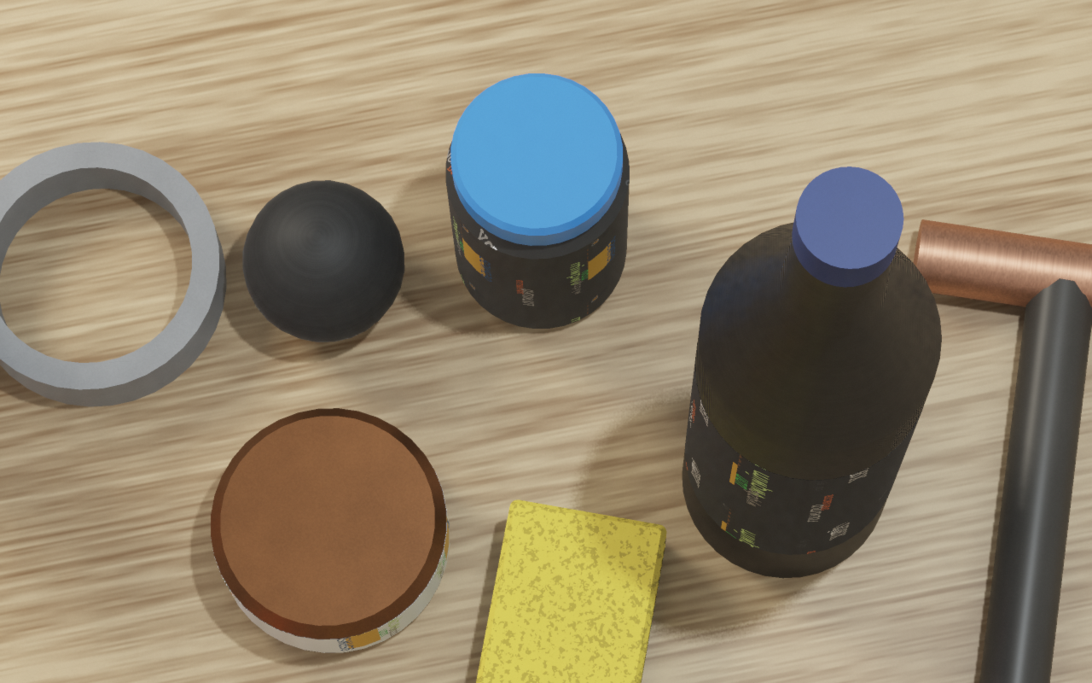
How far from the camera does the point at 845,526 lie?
1.088 m

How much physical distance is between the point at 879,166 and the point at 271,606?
28.8 cm

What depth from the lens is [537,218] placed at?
1.076m

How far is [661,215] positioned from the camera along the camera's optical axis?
1193 mm

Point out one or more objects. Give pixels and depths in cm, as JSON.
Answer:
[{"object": "jar", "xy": [538, 201], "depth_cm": 107.8}, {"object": "can", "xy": [330, 530], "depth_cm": 112.4}]

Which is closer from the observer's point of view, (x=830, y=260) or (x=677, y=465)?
(x=830, y=260)

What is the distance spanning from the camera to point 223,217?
1.195 meters

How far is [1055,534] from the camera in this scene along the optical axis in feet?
3.715

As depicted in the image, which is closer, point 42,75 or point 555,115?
point 555,115

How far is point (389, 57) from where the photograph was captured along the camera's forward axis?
3.978 feet

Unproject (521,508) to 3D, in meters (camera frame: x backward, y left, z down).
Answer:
(-1.134, 0.009, 0.060)

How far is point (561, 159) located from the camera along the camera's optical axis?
3.550 ft

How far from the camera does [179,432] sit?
3.843ft

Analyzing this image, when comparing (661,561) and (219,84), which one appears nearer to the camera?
(661,561)

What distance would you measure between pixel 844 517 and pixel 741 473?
0.191 ft

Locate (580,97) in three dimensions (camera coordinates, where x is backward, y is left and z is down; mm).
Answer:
(-1088, -12, -84)

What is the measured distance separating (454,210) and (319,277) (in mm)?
62
